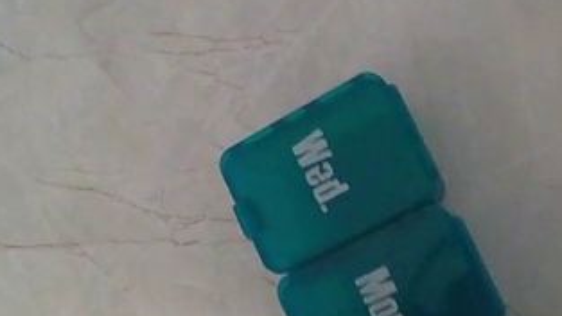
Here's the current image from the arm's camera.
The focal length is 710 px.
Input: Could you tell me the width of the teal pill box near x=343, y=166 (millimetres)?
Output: 28 mm
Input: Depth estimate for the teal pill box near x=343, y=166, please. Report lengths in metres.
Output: 0.140 m
